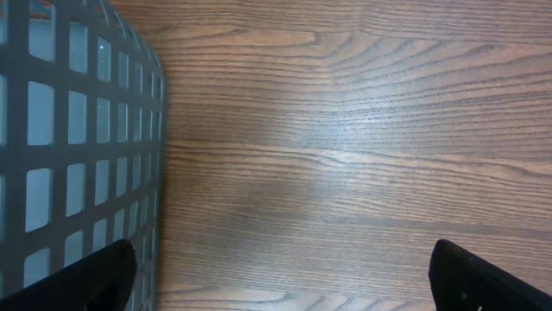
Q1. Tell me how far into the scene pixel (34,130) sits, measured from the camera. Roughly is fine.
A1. 12 centimeters

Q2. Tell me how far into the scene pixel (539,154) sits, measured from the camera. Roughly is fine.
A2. 30 centimeters

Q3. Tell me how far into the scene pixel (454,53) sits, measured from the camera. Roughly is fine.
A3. 29 centimeters

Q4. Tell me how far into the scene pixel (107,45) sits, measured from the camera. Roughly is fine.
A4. 17 centimeters

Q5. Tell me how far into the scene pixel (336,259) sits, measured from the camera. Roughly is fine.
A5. 31 centimeters

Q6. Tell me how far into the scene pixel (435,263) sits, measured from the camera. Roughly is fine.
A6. 9 centimeters

